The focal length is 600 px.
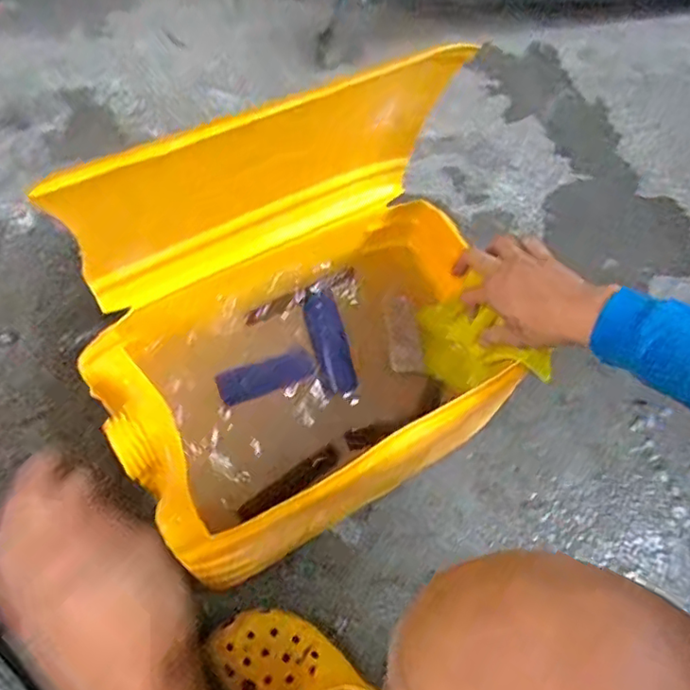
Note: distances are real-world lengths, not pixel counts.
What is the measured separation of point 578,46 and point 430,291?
0.803 metres

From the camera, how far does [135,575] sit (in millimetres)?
322

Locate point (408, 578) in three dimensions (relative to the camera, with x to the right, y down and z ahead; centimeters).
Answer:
(7.3, 26.9, 68.9)

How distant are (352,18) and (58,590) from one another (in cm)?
97.7

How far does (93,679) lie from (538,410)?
2.115ft

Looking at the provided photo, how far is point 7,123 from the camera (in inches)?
39.35

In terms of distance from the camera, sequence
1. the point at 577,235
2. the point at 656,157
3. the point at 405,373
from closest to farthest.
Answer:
the point at 405,373, the point at 577,235, the point at 656,157

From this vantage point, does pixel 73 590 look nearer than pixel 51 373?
Yes

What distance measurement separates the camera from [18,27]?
3.525 feet

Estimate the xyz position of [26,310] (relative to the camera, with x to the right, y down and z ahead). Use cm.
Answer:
(-44.2, -4.8, 83.3)

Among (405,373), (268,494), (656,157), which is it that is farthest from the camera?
(656,157)

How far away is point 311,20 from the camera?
3.498 ft

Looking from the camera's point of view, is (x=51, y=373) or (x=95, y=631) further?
(x=51, y=373)

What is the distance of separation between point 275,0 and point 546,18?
567 millimetres

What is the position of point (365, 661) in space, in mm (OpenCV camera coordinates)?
(22, 340, 643)

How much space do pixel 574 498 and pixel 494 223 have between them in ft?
1.425

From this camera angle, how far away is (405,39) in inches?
39.89

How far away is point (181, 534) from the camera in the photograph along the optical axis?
1.547 ft

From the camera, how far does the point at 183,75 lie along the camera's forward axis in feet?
3.578

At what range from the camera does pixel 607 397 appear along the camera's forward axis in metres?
0.809

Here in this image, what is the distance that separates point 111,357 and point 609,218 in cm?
80.8

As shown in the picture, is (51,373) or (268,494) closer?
(268,494)

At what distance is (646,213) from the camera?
3.224 feet
